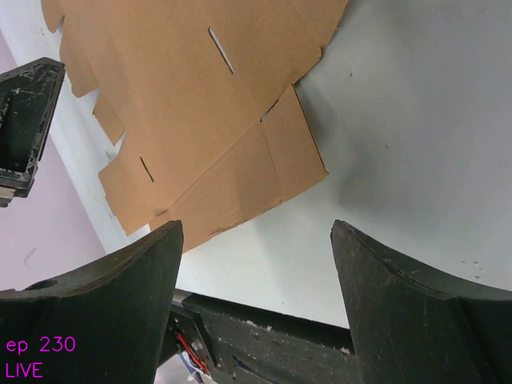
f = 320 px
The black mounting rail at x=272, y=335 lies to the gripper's right.
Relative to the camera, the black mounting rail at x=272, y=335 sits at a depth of 25 cm.
